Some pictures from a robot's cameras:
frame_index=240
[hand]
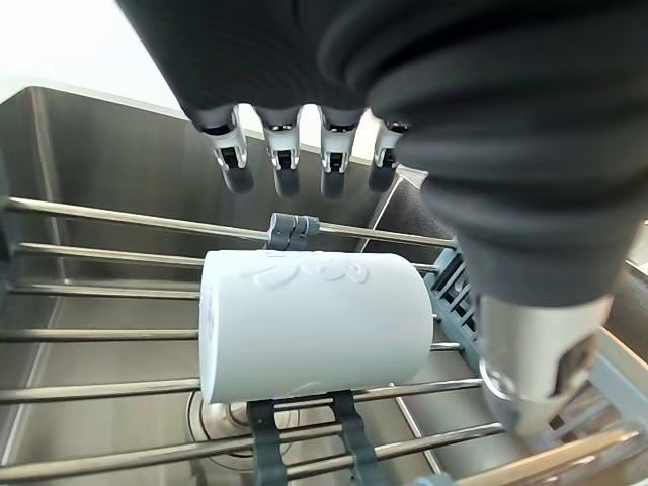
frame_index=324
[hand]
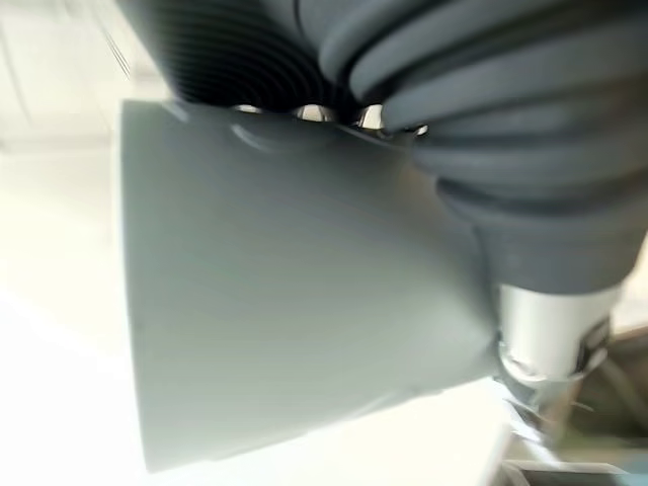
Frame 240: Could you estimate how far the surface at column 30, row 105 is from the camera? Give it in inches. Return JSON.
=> {"result_in": 9.0}
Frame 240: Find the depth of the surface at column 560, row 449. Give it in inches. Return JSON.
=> {"result_in": 6.7}
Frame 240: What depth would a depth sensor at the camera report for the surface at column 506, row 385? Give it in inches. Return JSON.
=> {"result_in": 3.0}
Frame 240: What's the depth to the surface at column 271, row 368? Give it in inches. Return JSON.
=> {"result_in": 5.6}
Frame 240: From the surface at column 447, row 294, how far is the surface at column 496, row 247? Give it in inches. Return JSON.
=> {"result_in": 10.9}
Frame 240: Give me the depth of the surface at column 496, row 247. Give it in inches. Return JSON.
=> {"result_in": 2.3}
